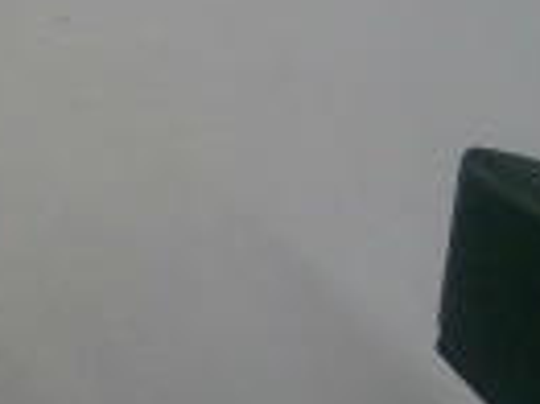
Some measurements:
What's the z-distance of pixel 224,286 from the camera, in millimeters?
167 millimeters
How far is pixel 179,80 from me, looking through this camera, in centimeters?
19.7 centimeters
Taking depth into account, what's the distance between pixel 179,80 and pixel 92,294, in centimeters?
5.9 centimeters
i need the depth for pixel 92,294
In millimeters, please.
159 millimeters
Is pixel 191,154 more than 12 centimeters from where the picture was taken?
Yes
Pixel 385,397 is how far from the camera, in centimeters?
16.1 centimeters
